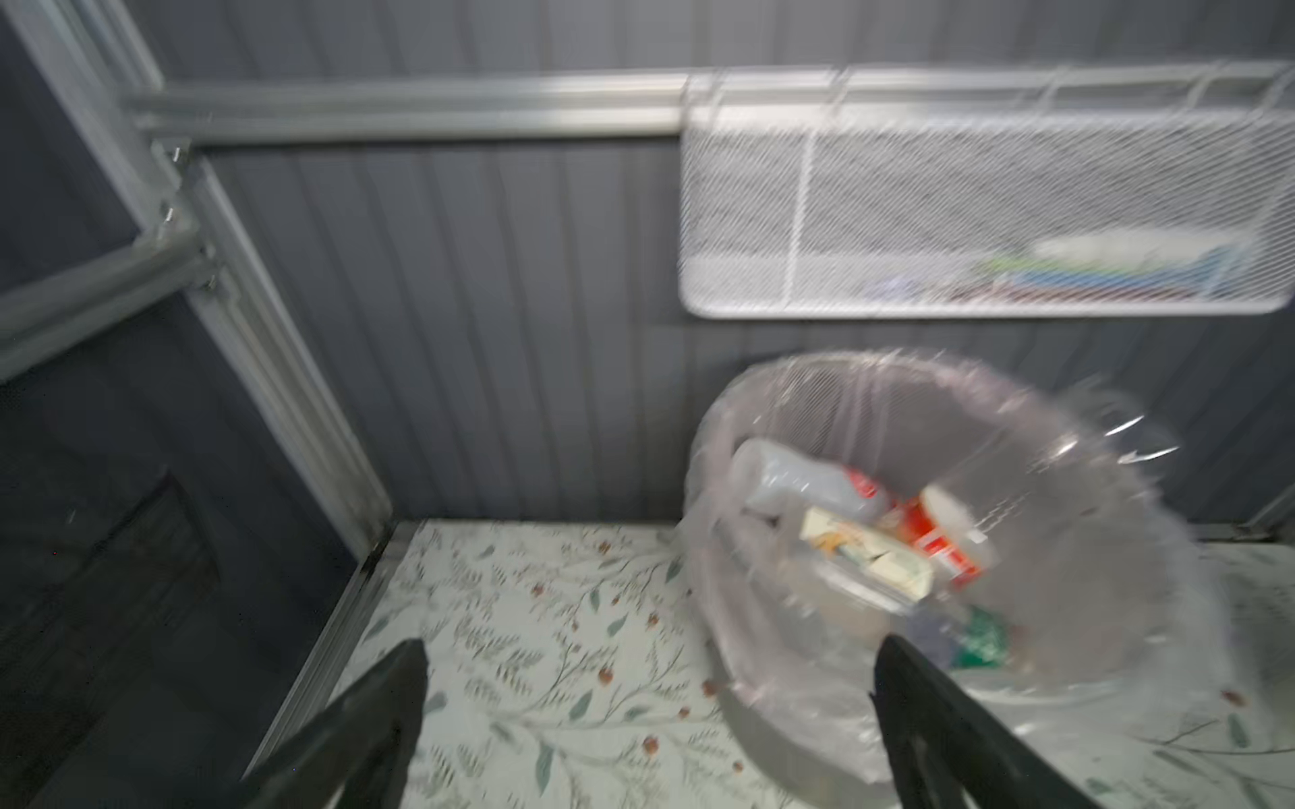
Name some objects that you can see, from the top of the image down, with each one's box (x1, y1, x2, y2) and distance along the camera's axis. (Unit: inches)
white mesh basket: [681, 102, 1295, 318]; 10.6 in
trash bin with plastic liner: [679, 351, 1258, 783]; 9.3 in
white plastic bottle: [730, 438, 897, 525]; 13.5 in
white plastic bottle: [877, 484, 998, 587]; 12.0 in

